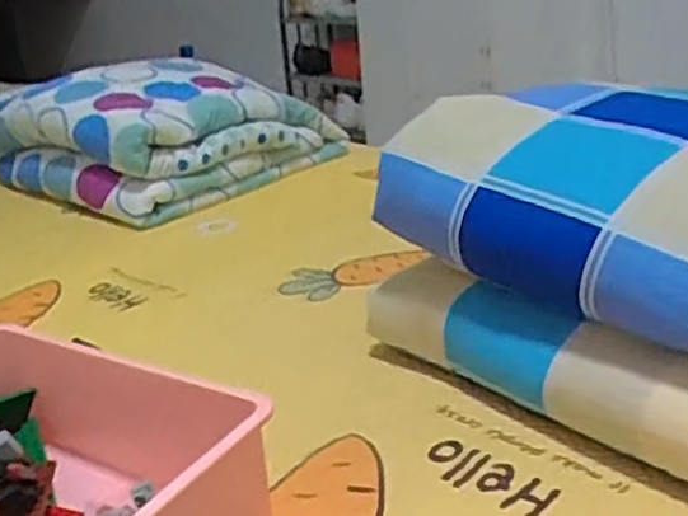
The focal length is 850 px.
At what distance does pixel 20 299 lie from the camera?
1023 mm

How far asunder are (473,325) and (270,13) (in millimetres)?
2236

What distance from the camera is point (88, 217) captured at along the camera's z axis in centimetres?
125.4

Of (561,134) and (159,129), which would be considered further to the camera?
(159,129)

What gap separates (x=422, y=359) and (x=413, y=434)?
0.10 metres

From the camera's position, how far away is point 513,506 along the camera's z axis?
594 mm

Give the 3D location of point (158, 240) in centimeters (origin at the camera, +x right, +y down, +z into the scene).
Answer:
(-26.1, -2.4, 118.7)

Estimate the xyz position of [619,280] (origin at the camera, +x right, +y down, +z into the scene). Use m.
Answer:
(0.174, 0.014, 0.549)

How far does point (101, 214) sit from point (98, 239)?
0.05 meters

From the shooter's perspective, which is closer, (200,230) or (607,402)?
(607,402)

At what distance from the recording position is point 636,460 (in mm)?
607

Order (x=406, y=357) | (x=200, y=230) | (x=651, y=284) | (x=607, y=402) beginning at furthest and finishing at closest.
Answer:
(x=200, y=230) → (x=406, y=357) → (x=607, y=402) → (x=651, y=284)

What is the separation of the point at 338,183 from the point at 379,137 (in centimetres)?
120.4

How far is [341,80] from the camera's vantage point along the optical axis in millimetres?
2542

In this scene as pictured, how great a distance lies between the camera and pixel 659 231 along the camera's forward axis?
60.8 cm

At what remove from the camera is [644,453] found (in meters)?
0.60

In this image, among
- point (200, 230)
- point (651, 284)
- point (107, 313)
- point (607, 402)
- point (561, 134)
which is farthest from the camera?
point (200, 230)

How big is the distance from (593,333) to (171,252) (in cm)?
73.7

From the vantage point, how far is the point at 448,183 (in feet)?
2.29

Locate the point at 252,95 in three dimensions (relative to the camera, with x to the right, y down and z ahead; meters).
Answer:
(-0.143, -0.253, 1.327)

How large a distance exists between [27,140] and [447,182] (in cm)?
95.6

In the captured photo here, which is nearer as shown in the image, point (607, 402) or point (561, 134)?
point (607, 402)

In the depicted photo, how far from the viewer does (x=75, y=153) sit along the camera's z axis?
4.324 feet
